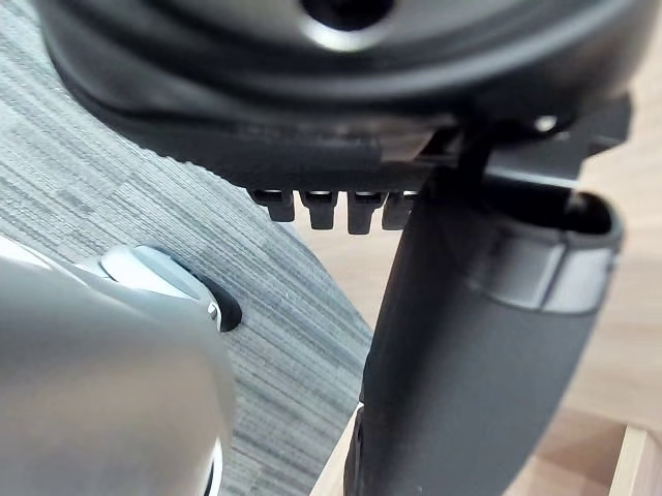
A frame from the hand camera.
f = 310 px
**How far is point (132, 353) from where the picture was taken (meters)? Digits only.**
0.131

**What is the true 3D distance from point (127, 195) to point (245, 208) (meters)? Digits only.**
0.181

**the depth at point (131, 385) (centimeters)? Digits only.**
16.2

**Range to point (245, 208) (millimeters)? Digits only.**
577

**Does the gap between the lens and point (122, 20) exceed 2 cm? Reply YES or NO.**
YES

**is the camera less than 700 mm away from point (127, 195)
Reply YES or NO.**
YES

